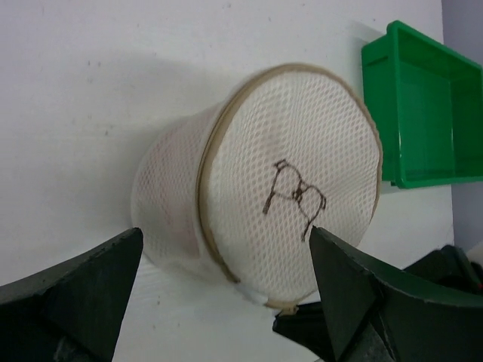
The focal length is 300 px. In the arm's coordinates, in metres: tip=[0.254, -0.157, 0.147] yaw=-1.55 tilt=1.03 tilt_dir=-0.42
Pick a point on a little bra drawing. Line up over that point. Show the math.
Little bra drawing: pixel (289, 186)
Where the gripper would land: (215, 229)
Error right in the image ≈ 0.051 m
Error up in the image ≈ 0.024 m
Image right, in the arm's axes = (cos(yaw), sin(yaw)) = (cos(-1.55), sin(-1.55)) = (0.021, -1.000)
Image up, in the arm's axes = (-sin(yaw), cos(yaw)) = (1.000, 0.021)
Move = error right · image right + error up · image up = 0.051 · (0.021, -1.000) + 0.024 · (1.000, 0.021) = (0.025, -0.050) m
Goal = tip + move = (0.254, -0.157) + (0.025, -0.050) = (0.279, -0.207) m
Length of the move = √(0.025² + (-0.050)²) = 0.056 m
Lined up to begin with (within 0.02 m)? 0.056 ≥ 0.02, so no
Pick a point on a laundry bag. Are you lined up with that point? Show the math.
Laundry bag: pixel (237, 180)
Where the gripper would land: (215, 229)
Error right in the image ≈ 0.012 m
Error up in the image ≈ 0.027 m
Image right, in the arm's axes = (cos(yaw), sin(yaw)) = (cos(-1.55), sin(-1.55)) = (0.021, -1.000)
Image up, in the arm's axes = (-sin(yaw), cos(yaw)) = (1.000, 0.021)
Move = error right · image right + error up · image up = 0.012 · (0.021, -1.000) + 0.027 · (1.000, 0.021) = (0.027, -0.011) m
Goal = tip + move = (0.254, -0.157) + (0.027, -0.011) = (0.281, -0.168) m
Length of the move = √(0.027² + (-0.011)²) = 0.029 m
Lined up (within 0.02 m)? 0.029 ≥ 0.02, so no
